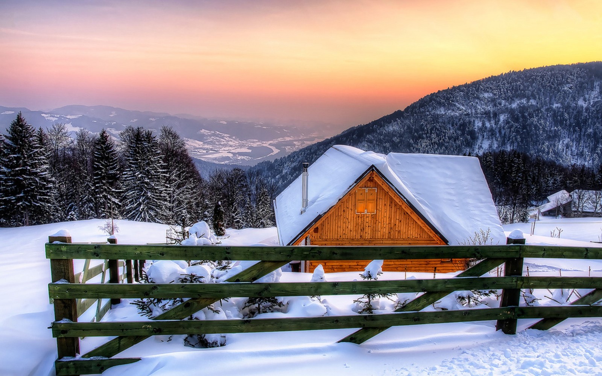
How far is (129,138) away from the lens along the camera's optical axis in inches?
1933

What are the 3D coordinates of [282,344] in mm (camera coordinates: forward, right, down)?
(4258, -225, 1931)

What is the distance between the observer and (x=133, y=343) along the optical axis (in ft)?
12.5

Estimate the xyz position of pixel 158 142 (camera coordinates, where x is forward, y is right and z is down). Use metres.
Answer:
(46.94, -19.44, -6.23)

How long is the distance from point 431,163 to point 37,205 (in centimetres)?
3890

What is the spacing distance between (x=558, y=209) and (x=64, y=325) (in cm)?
9826

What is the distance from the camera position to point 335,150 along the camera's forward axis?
938 inches

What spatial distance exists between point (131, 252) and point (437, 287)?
3.58m

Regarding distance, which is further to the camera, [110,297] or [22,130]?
[22,130]

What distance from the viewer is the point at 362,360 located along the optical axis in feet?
13.0

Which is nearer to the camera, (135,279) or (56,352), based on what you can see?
(56,352)

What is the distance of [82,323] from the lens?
366cm

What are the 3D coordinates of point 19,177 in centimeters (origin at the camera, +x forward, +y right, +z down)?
(3544, -2895, -110)

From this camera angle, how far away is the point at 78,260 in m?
12.4

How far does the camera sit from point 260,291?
388 cm

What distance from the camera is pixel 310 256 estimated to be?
391 cm

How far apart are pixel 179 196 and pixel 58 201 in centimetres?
1498

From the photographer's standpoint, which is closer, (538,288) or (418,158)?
(538,288)

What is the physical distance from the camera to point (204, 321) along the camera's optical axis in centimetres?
387

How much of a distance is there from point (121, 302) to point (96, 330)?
1.92 metres

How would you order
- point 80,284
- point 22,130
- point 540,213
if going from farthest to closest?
1. point 540,213
2. point 22,130
3. point 80,284

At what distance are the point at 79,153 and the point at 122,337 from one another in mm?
61795

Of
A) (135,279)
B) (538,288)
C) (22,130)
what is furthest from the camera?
(22,130)
